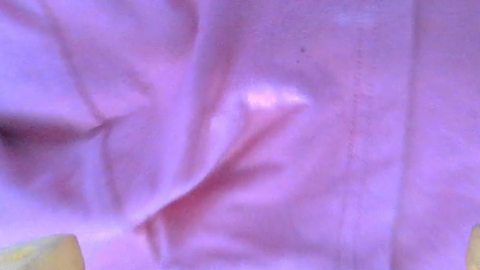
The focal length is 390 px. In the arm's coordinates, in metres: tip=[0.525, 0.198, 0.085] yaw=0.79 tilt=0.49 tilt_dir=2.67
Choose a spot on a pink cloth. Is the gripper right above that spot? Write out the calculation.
Pink cloth: pixel (245, 73)
Where the gripper would land: (300, 187)
Offset right in the picture ≈ -0.022 m
Offset up in the picture ≈ 0.050 m
Picture right, in the arm's axes = (cos(yaw), sin(yaw)) = (cos(0.79), sin(0.79)) = (0.704, 0.710)
Picture up, in the arm's axes = (-sin(yaw), cos(yaw)) = (-0.710, 0.704)
Move = offset right × picture right + offset up × picture up = -0.022 × (0.704, 0.710) + 0.050 × (-0.710, 0.704) = (-0.051, 0.020) m
Goal = tip + move = (0.525, 0.198) + (-0.051, 0.020) = (0.474, 0.218) m
Distance to move = √((-0.051)² + 0.020²) = 0.055 m
Lined up (within 0.02 m)? 0.055 ≥ 0.02, so no
